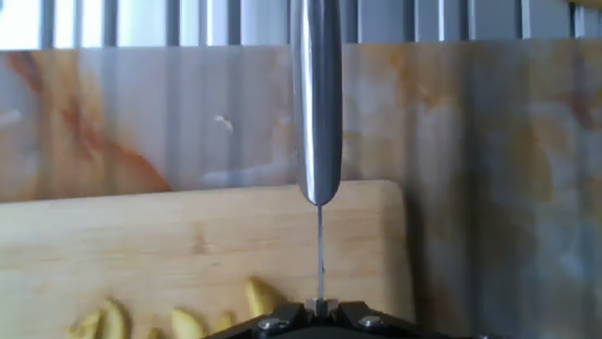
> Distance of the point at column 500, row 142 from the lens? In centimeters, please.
35.6 centimeters
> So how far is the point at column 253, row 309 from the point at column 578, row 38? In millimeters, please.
290 millimeters
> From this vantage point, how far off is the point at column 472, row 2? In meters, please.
0.363 meters
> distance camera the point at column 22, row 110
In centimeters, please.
34.3 centimeters
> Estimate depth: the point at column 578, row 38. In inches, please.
14.3 inches
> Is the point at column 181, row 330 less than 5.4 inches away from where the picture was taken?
nope
